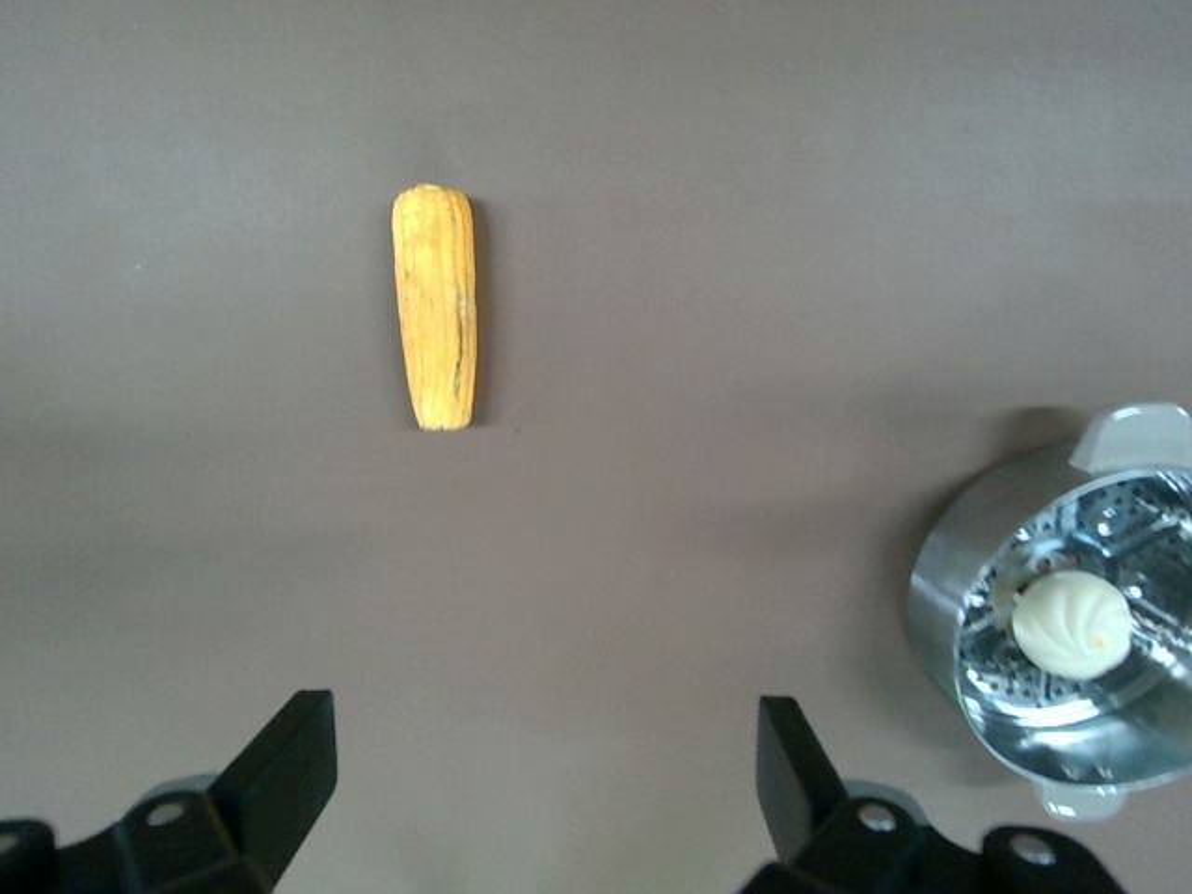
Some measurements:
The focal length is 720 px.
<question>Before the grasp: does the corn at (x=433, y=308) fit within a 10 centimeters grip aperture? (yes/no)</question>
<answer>Yes.</answer>
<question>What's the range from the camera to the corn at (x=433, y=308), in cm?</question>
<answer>45.2 centimeters.</answer>
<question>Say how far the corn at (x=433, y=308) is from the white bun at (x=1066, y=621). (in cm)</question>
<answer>49.3 centimeters.</answer>
